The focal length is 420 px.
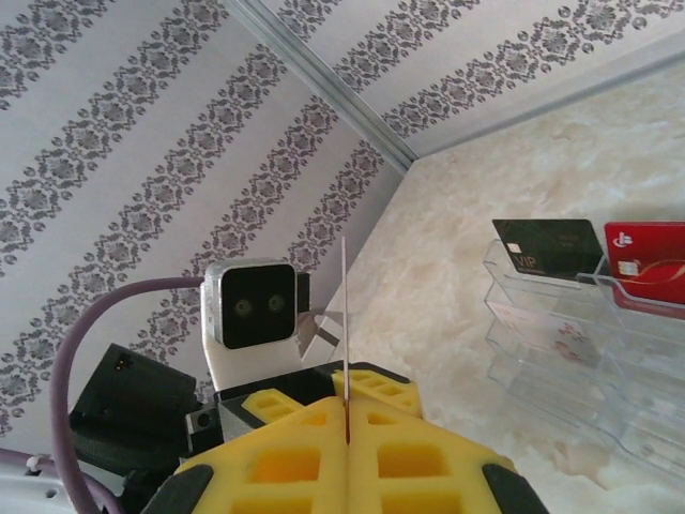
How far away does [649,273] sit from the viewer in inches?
9.36

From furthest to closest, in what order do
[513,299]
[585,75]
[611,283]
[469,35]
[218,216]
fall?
[218,216], [469,35], [585,75], [513,299], [611,283]

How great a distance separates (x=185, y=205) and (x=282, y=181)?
0.18m

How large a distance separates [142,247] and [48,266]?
13.2 centimetres

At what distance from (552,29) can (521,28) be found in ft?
0.13

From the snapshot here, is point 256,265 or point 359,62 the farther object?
point 359,62

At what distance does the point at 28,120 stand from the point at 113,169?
0.13 meters

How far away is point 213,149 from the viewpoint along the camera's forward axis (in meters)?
0.74

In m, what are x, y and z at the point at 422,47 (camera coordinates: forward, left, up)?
(0.660, -0.125, 0.337)

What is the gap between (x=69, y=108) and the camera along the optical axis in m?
0.64

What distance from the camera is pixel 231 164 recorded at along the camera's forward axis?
0.76 m

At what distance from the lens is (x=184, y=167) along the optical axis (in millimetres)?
720

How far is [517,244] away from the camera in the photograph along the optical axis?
327mm

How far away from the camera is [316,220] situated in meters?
0.83

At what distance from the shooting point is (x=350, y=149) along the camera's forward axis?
2.855 feet

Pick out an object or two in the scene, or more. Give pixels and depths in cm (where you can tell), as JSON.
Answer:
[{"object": "clear tiered stand", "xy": [557, 343]}, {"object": "black credit card", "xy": [546, 247], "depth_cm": 30.1}]

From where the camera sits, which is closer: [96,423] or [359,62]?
[96,423]

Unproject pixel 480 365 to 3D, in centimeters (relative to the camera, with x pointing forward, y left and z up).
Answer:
(41.3, -13.5, -10.2)
